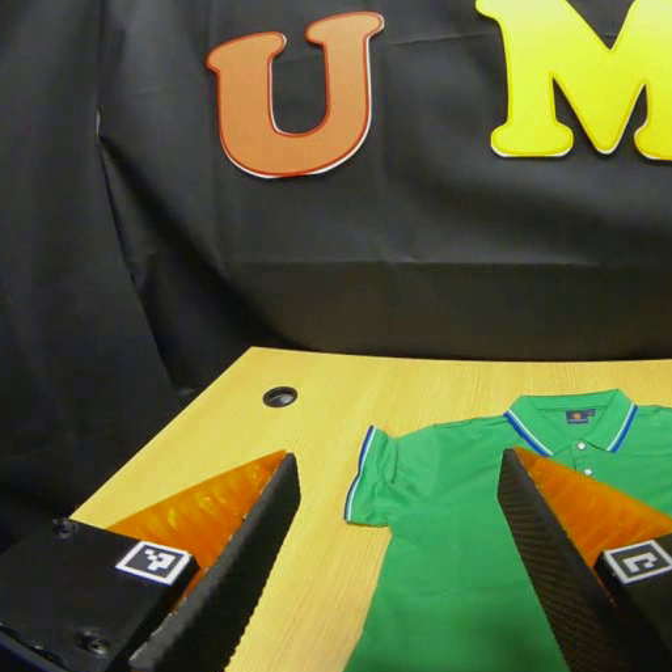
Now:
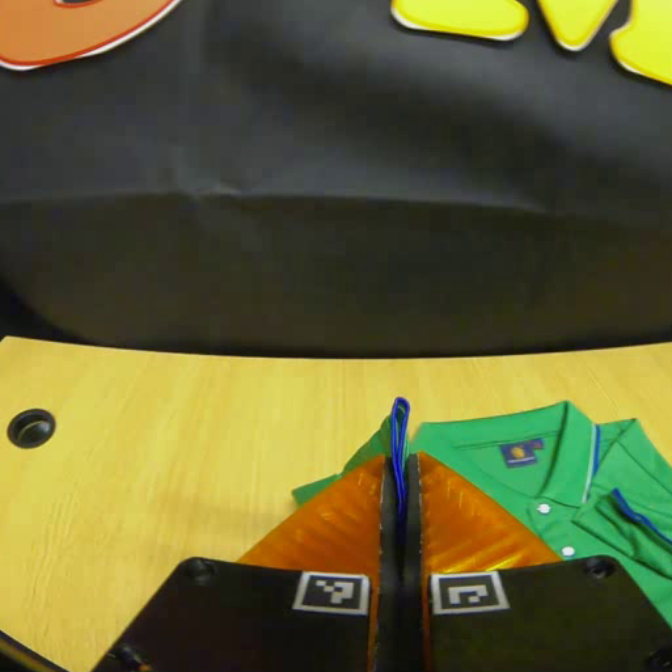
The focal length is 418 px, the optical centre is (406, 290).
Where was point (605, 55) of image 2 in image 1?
[632, 151]
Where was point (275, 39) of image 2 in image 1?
[427, 170]
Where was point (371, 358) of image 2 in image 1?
[498, 361]
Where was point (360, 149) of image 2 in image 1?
[485, 235]
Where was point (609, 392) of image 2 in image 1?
[657, 385]
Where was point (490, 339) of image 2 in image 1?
[578, 350]
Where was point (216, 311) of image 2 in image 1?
[404, 329]
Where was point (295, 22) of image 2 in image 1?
[436, 159]
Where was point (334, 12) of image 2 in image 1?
[458, 147]
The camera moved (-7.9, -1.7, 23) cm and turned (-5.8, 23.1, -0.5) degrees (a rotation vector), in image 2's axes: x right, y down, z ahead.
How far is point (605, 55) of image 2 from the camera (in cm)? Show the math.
Same point in image 1: (632, 151)
Lens distortion: too large to triangulate
Estimated depth ≈ 28.1 cm
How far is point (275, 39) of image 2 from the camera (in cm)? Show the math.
Same point in image 1: (427, 170)
Lens distortion: too large to triangulate
Estimated depth ≈ 25.5 cm
